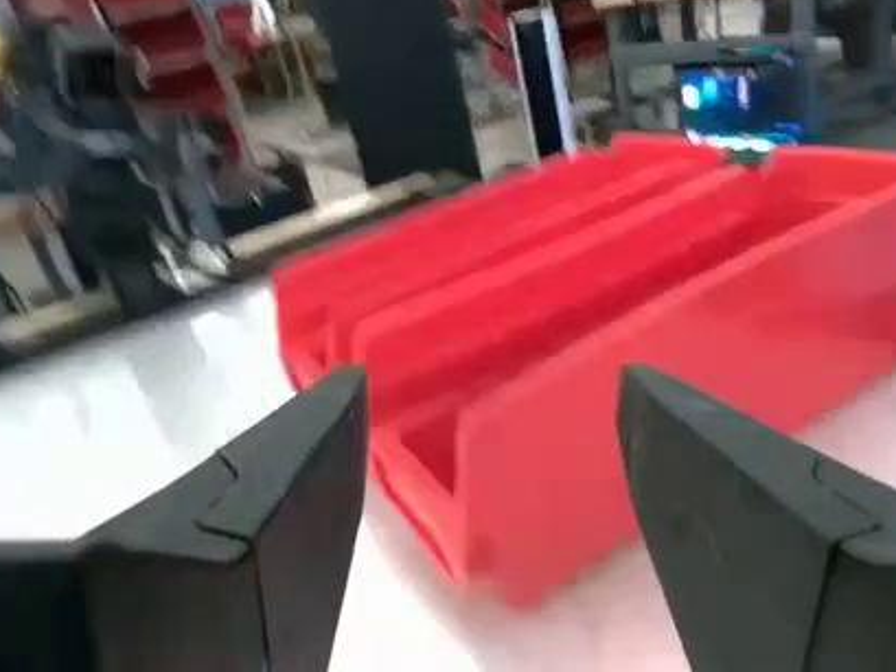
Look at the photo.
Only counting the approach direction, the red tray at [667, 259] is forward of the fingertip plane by 11 in.
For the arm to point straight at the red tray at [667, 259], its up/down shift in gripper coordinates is 3 in down.
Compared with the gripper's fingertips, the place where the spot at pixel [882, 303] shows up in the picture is higher.
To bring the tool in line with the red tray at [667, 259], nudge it right.
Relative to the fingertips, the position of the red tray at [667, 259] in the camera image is higher.
